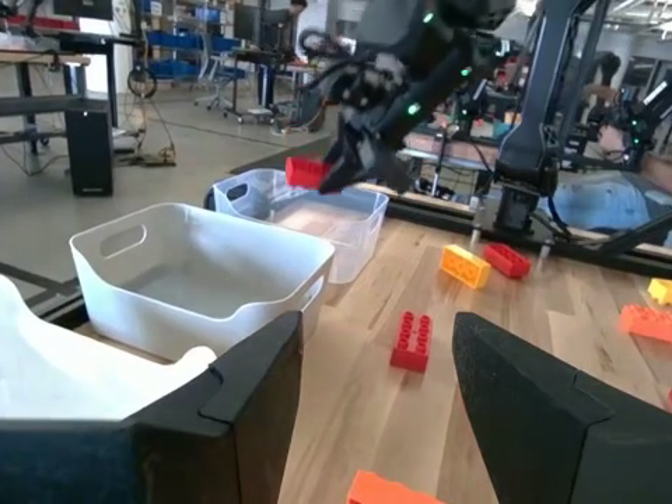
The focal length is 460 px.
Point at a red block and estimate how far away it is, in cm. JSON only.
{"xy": [415, 333], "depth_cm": 41.6}
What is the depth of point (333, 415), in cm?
33.4
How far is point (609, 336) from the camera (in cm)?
49.5
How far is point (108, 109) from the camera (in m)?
3.168
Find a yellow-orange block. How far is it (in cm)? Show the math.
Location: (464, 266)
Opposite edges: (442, 253), (486, 279)
Apparent size = √((486 − 442)² + (279 − 253)²) = 51 px
Real size ≈ 6.7 cm
Depth = focal length × real size ÷ apparent size = 460 × 6.7 ÷ 51 = 60.4 cm
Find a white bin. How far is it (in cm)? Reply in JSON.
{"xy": [193, 273], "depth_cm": 48.2}
